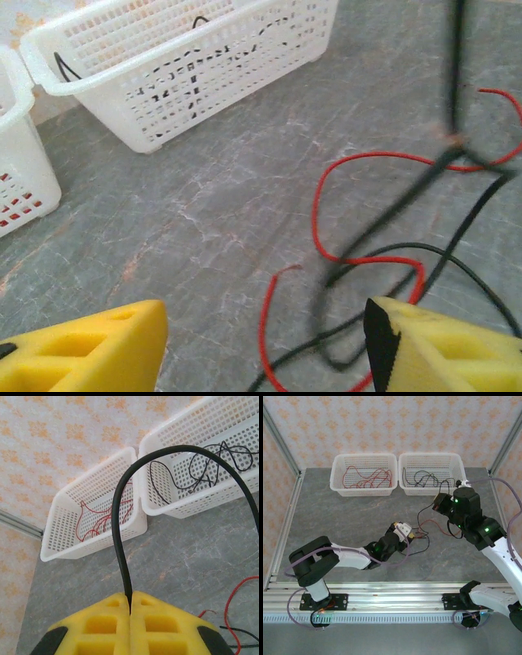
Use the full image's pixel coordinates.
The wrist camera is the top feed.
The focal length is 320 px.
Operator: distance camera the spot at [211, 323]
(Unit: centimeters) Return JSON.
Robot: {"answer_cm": 20.5}
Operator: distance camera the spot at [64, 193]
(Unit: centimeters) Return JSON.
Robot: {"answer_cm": 33.1}
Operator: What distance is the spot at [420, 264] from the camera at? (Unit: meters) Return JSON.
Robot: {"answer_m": 0.203}
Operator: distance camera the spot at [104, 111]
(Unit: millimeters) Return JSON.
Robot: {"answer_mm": 278}
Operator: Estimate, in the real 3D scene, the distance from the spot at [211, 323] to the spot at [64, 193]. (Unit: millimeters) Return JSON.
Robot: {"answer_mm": 229}
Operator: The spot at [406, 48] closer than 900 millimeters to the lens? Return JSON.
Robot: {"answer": true}
